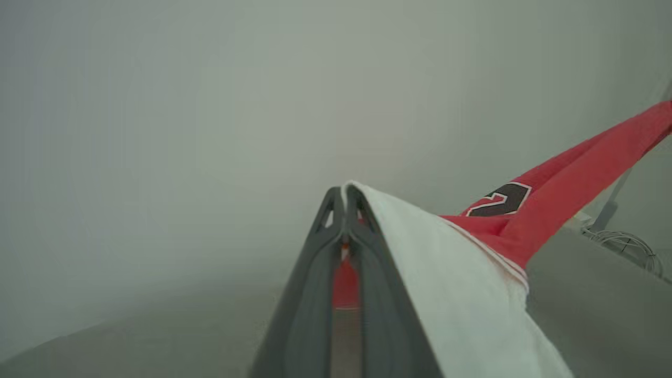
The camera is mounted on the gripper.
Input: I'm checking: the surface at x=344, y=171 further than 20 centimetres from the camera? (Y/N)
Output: Y.
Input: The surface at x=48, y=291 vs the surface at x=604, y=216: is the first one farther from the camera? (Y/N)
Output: N.
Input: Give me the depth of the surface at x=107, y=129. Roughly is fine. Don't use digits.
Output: Twenty-eight centimetres.
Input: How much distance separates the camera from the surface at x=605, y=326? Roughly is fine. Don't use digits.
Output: Thirty-three centimetres.
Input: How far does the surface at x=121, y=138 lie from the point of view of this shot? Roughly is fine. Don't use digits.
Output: Twenty-nine centimetres.
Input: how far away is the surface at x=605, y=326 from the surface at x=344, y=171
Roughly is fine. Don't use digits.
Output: Forty-three centimetres.
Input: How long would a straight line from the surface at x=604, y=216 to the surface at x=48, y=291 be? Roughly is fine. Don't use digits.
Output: One hundred thirty-eight centimetres.
